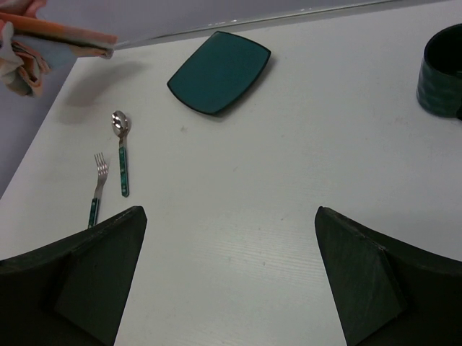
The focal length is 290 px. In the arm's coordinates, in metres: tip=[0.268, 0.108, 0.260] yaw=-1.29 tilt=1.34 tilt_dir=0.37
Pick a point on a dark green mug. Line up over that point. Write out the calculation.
Dark green mug: pixel (440, 77)
Where the gripper would land: (305, 272)
Error right in the picture ≈ 0.194 m
Error up in the picture ≈ 0.203 m
Picture right, in the arm's axes = (cos(yaw), sin(yaw)) = (cos(-1.29), sin(-1.29)) = (0.277, -0.961)
Picture up, in the arm's axes = (-sin(yaw), cos(yaw)) = (0.961, 0.277)
Move = error right × picture right + error up × picture up = 0.194 × (0.277, -0.961) + 0.203 × (0.961, 0.277) = (0.249, -0.130) m
Target = tip + move = (0.268, 0.108) + (0.249, -0.130) = (0.517, -0.022) m
Length of the move = √(0.249² + (-0.130)²) = 0.281 m
Lined up before the move (within 0.02 m)? 0.281 ≥ 0.02, so no
